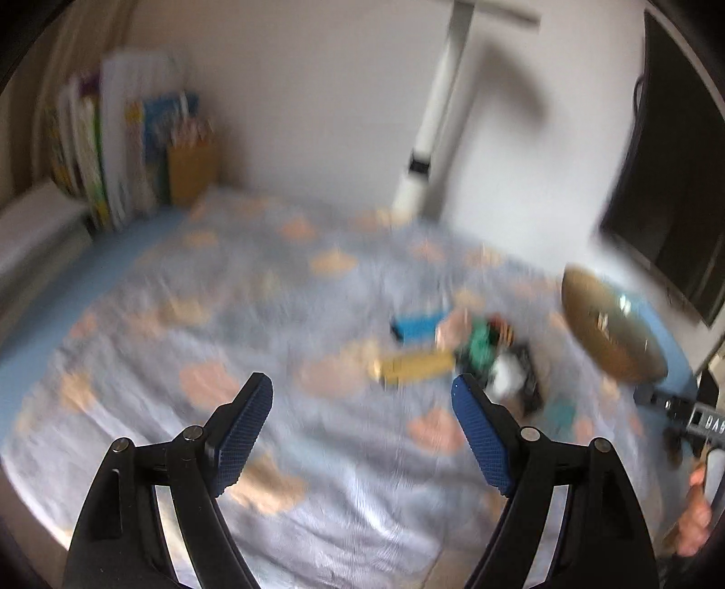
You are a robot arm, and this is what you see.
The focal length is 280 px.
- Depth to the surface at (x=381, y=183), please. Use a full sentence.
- The estimated depth of the surface at (x=381, y=183) from the camera is 44.2 centimetres.
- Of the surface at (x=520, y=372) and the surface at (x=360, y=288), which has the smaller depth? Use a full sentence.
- The surface at (x=520, y=372) and the surface at (x=360, y=288) differ in depth, and the closer of them is the surface at (x=520, y=372).
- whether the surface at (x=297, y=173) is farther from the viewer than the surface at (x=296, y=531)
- Yep
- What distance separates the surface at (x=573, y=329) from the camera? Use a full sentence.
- The surface at (x=573, y=329) has a depth from the camera of 30.9 centimetres.
